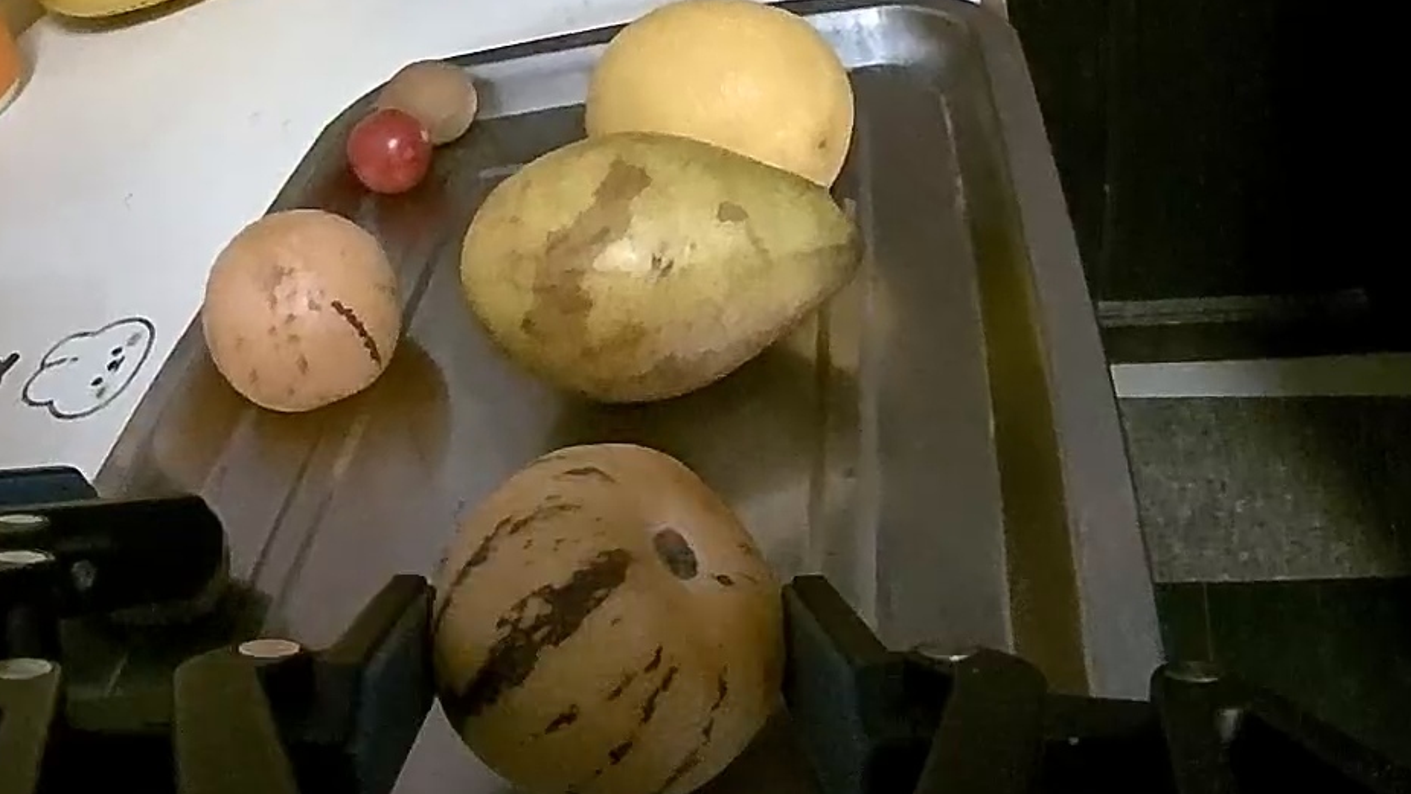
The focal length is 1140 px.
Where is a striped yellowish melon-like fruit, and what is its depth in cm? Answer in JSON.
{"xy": [608, 608], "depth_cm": 11.9}
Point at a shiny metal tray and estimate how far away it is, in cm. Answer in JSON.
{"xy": [930, 450], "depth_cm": 19.9}
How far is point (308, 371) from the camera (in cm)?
24.1
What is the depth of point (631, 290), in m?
0.199
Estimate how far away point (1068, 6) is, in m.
0.834
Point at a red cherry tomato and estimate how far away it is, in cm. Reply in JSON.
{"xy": [387, 140], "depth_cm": 31.7}
